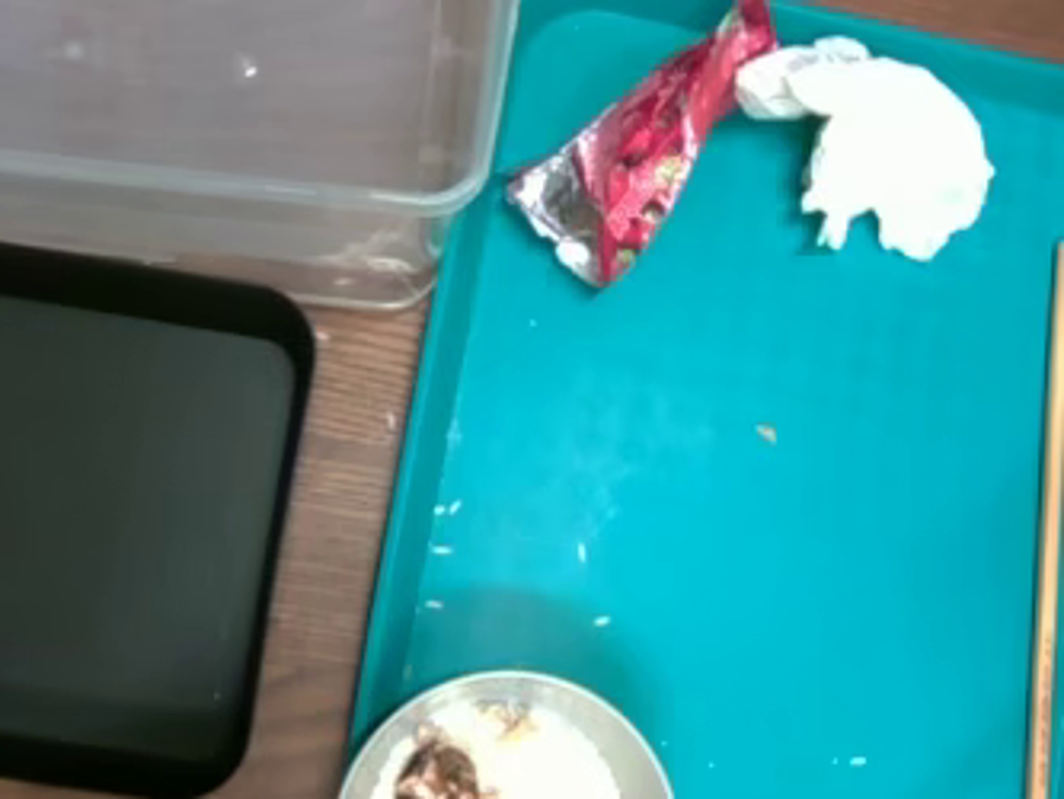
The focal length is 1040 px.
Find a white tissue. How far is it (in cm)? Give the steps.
Position in the image: (899, 161)
Edge pixels: (818, 42), (937, 250)
Size in pixels = √((937 - 818)² + (250 - 42)²) = 240 px
Real size ≈ 9.8 cm
Depth = focal length × real size / size in pixels = 1040 × 9.8 / 240 = 42.5 cm
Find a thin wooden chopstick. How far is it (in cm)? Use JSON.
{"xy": [1062, 257], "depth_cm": 44.7}
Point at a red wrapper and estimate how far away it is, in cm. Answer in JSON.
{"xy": [592, 196], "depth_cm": 40.5}
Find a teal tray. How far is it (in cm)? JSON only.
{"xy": [771, 589], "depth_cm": 41.8}
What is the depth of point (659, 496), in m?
0.418
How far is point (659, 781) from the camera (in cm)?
37.0
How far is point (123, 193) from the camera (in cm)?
32.2
